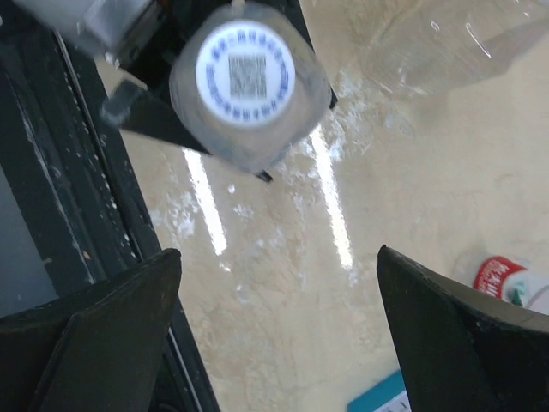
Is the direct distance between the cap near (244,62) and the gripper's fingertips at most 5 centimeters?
No.
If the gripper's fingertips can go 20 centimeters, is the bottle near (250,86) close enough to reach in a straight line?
Yes.
